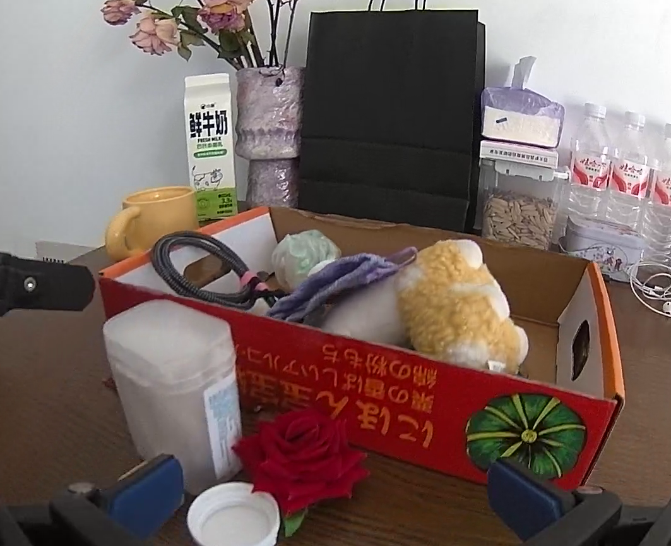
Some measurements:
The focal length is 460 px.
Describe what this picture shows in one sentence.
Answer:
A robot's gripper is held over a dark wooden table with a red cardboard box of assorted items, a translucent container, a white lid and a red flower, with a milk carton, a mug, a vase, a black paper bag and water bottles behind.
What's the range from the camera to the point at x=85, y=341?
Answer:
36.2 cm
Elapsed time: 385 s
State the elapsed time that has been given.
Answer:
385 seconds
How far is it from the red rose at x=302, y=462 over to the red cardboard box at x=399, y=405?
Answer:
5.8 cm
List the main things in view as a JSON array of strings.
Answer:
["red cardboard box", "coiled grey cable", "purple cloth item", "tan and white plush toy", "translucent container", "white round lid", "red rose", "yellow mug", "milk carton", "vase with pink flowers", "black paper bag", "tissue pack", "clear container of seeds", "plastic bottles", "white cable", "gripper"]
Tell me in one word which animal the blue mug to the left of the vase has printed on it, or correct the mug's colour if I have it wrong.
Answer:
Yellow
